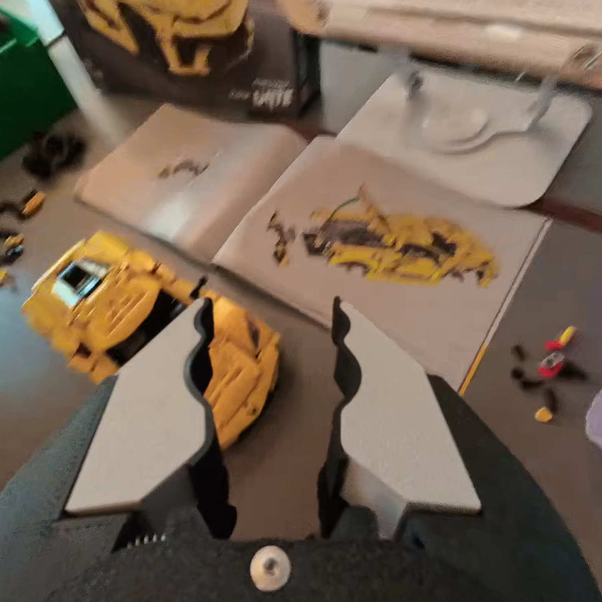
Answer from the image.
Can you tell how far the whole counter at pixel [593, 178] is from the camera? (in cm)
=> about 35.6 centimeters
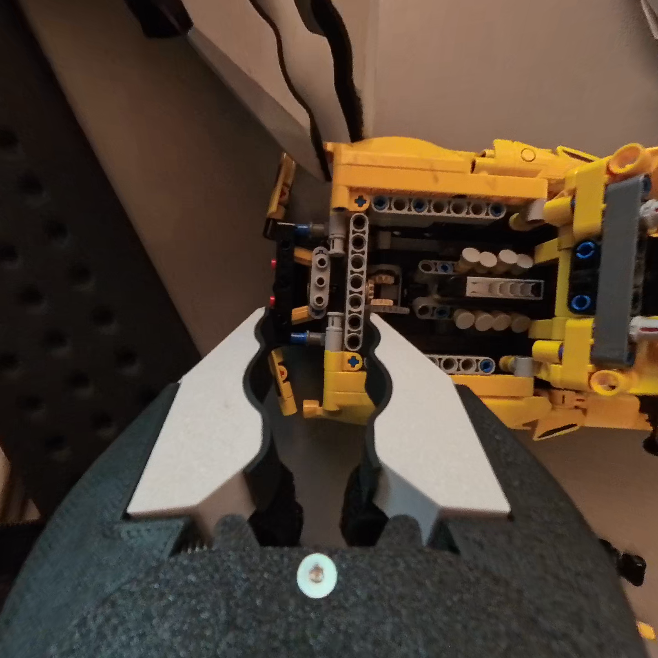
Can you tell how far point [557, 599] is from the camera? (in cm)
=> about 4.8 centimeters
